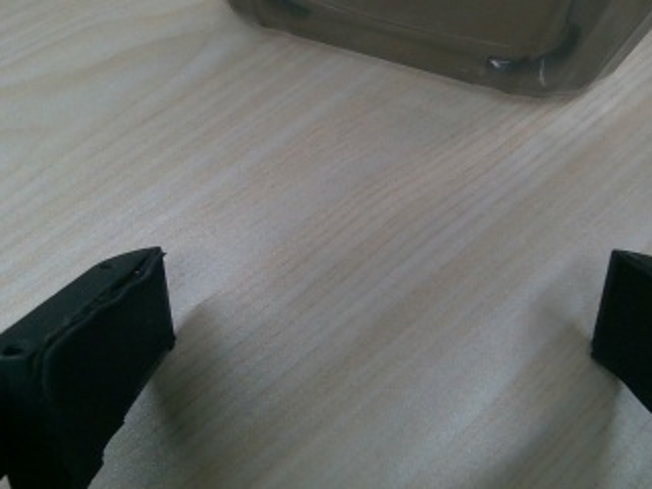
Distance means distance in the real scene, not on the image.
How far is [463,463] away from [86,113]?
134mm

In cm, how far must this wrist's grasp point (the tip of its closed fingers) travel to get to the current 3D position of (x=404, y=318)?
1.6

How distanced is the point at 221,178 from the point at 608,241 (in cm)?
10.1

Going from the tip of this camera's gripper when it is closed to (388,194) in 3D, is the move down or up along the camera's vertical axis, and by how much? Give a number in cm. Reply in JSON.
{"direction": "up", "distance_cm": 2.1}

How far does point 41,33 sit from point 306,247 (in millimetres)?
117

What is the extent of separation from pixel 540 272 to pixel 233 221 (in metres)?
0.077

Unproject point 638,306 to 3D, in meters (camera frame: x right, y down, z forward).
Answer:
(0.055, 0.011, 0.075)

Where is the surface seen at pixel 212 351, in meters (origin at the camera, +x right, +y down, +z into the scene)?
(-0.025, 0.024, 0.100)

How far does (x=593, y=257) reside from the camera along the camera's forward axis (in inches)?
4.18

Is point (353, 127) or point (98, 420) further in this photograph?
point (353, 127)

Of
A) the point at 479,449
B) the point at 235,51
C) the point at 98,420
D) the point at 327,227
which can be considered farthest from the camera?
the point at 235,51

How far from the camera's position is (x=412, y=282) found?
10.5cm

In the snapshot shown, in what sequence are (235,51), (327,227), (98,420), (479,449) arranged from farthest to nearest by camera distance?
(235,51), (327,227), (479,449), (98,420)

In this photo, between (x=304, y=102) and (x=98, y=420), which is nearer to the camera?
(x=98, y=420)

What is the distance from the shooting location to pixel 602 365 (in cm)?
9.5

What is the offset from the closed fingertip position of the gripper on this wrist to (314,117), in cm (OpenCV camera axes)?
(-1.7, -4.4, 1.4)

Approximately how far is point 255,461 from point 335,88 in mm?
101

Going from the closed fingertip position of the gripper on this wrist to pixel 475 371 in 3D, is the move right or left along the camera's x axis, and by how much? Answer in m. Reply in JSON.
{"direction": "right", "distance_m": 0.019}

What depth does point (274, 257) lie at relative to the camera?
0.109 metres

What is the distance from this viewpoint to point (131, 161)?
122mm

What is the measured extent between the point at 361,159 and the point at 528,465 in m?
0.082

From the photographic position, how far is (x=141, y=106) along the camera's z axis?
0.131 meters

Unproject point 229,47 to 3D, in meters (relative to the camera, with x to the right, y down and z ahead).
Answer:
(-0.030, -0.062, 0.140)

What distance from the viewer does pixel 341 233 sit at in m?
0.111

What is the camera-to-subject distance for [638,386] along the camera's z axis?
7.6 centimetres

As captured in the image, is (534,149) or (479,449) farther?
(534,149)

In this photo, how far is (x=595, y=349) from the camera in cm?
9.5
